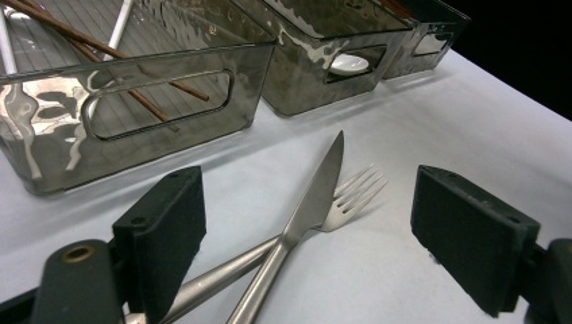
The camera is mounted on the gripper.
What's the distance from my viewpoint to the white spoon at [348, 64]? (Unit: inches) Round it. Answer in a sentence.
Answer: Looking through the camera, the white spoon at [348, 64] is about 11 inches away.
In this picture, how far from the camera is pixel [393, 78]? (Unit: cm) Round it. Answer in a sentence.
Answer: From the viewpoint of this photo, pixel [393, 78] is 38 centimetres away.
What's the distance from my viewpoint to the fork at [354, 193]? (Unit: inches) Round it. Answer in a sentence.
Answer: Looking through the camera, the fork at [354, 193] is about 9 inches away.
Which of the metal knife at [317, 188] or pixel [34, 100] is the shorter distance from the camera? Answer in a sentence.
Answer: For the metal knife at [317, 188] versus pixel [34, 100], closer to the camera is pixel [34, 100].
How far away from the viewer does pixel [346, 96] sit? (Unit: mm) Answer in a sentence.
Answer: Relative to the camera, pixel [346, 96] sits at a depth of 305 millimetres.
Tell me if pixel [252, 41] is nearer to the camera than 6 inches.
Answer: nope
